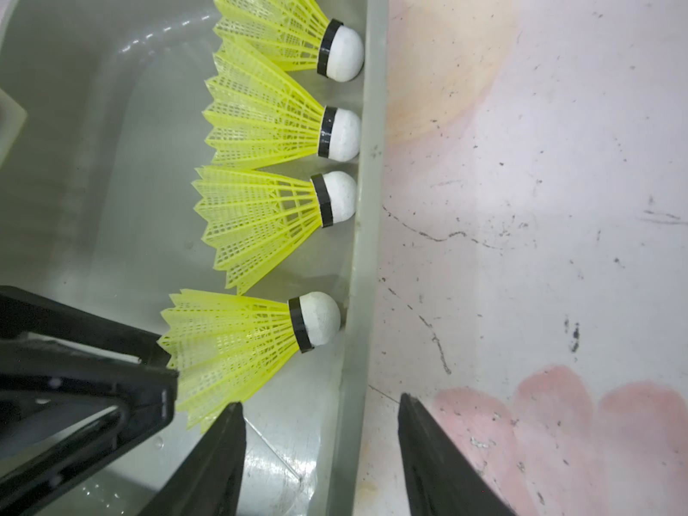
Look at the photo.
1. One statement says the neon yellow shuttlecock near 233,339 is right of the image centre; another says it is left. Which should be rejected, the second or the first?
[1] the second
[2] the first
2
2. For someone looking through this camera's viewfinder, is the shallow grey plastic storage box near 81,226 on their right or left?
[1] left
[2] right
1
